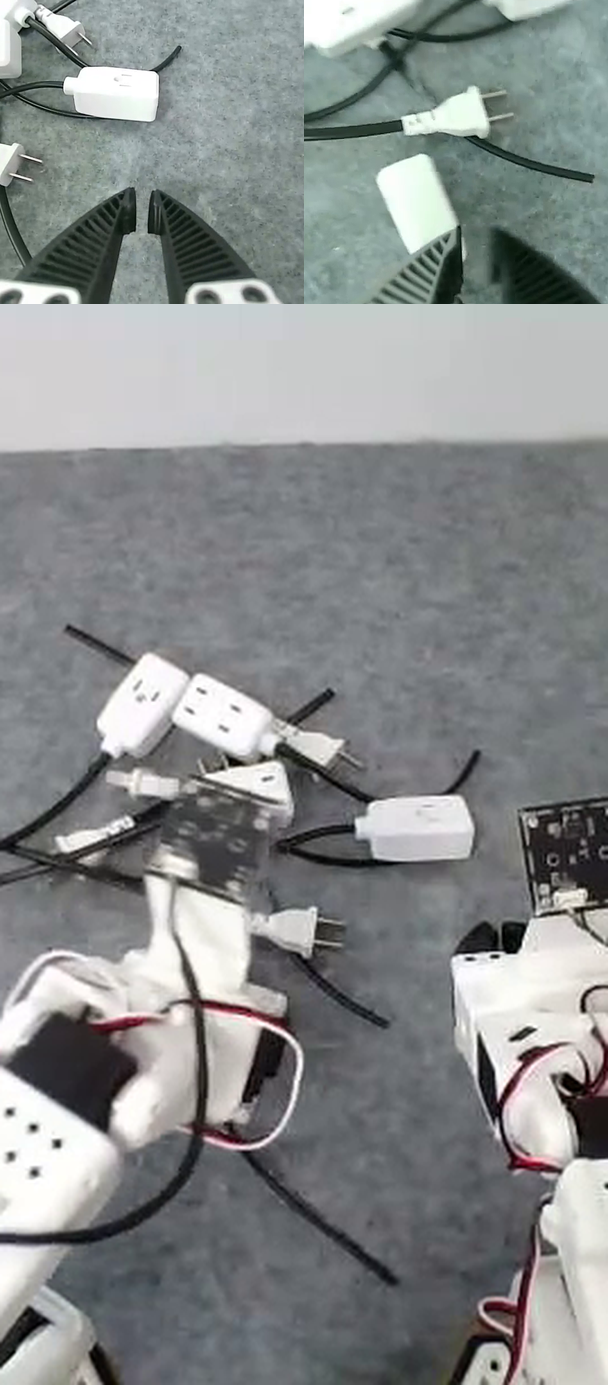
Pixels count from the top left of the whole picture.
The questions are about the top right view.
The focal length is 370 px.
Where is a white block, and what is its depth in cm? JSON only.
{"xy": [416, 200], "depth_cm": 16.8}
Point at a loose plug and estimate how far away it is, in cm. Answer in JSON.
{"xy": [458, 115], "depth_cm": 17.7}
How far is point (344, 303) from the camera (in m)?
0.171
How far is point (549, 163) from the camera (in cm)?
19.4
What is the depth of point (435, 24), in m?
0.194
